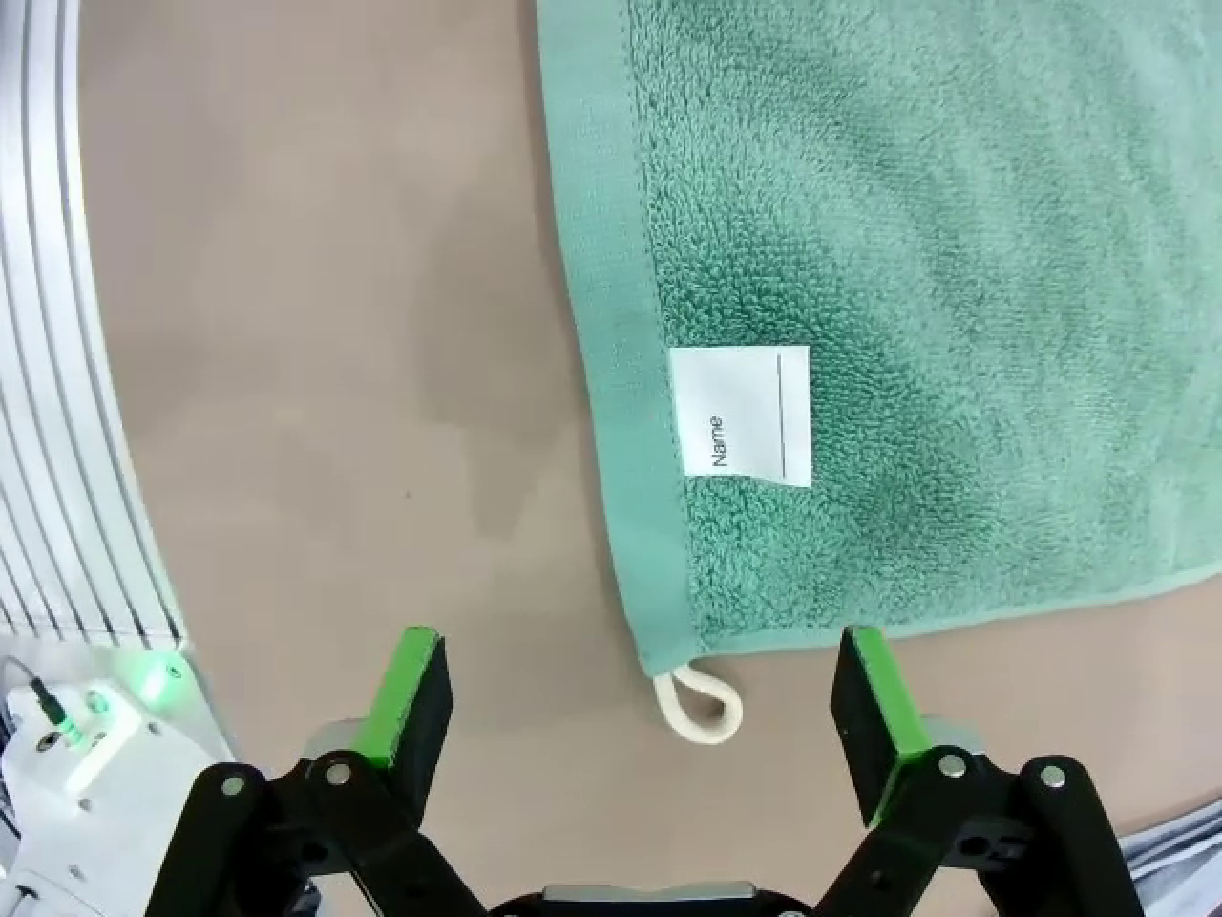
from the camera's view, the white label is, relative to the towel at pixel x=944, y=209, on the left.
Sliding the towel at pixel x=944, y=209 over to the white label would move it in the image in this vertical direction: down.
